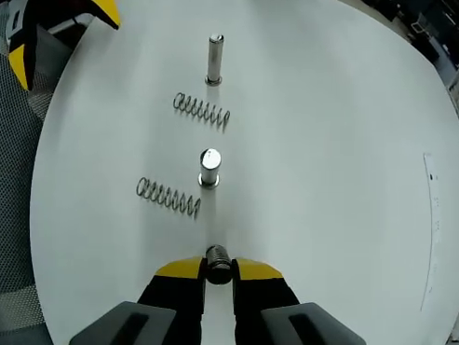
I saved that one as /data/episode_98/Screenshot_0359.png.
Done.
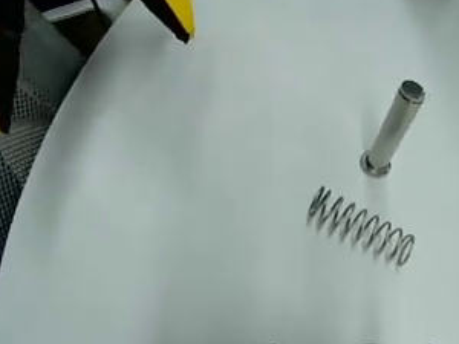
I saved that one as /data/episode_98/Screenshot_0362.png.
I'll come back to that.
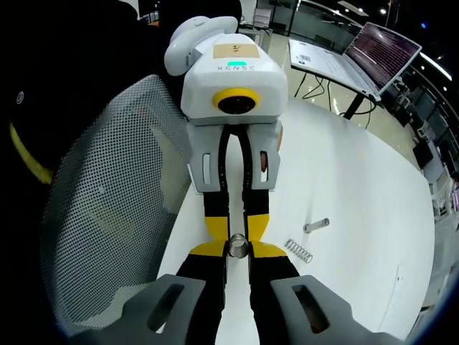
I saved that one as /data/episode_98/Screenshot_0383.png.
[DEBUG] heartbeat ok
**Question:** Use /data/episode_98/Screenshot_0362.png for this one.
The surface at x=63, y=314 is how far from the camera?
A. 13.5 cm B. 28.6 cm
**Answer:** A. 13.5 cm

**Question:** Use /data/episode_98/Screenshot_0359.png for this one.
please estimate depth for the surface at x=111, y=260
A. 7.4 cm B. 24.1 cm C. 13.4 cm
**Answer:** C. 13.4 cm

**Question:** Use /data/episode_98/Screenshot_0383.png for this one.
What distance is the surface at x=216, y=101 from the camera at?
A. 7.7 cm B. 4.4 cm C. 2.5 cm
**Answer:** A. 7.7 cm

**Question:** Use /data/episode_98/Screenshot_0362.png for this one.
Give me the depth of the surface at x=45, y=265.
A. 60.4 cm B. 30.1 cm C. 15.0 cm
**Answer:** C. 15.0 cm

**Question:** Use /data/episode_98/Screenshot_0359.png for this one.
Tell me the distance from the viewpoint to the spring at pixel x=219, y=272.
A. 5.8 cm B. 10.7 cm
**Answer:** B. 10.7 cm

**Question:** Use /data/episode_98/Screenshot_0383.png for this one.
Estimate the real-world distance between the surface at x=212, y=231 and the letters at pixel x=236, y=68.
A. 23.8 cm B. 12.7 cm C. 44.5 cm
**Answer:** B. 12.7 cm

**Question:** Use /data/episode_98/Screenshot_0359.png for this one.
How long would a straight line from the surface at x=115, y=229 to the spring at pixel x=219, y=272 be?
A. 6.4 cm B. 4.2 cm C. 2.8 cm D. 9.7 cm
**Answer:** D. 9.7 cm

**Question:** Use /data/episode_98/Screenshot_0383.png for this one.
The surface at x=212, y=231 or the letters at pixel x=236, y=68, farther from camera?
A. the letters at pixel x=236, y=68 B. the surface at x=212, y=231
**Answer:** B. the surface at x=212, y=231

